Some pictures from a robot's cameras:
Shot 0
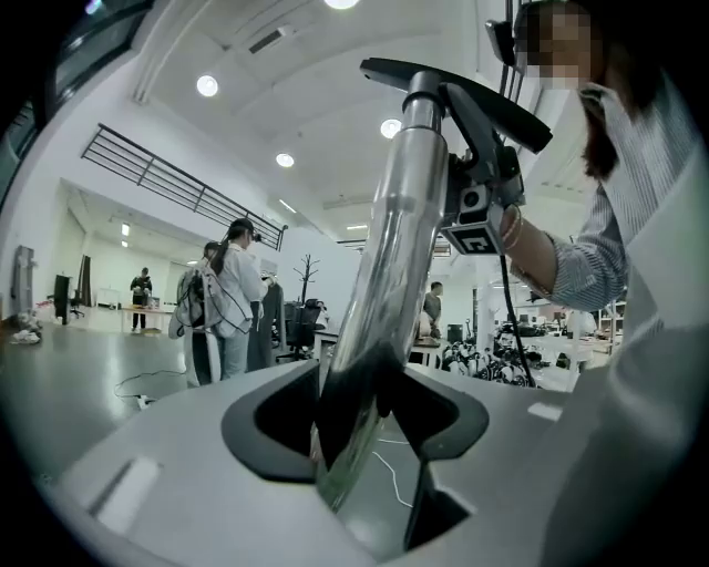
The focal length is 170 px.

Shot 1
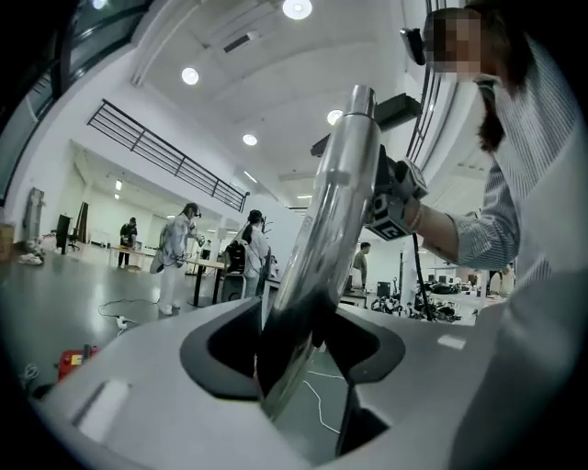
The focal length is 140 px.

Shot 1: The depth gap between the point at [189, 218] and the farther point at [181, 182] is 1.8 meters.
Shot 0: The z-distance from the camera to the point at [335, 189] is 6.5 meters.
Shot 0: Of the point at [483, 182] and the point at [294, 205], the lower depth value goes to the point at [483, 182].
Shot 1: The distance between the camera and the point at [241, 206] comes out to 6.1 meters.
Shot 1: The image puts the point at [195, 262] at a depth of 1.9 meters.
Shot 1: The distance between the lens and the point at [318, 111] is 3.8 meters.
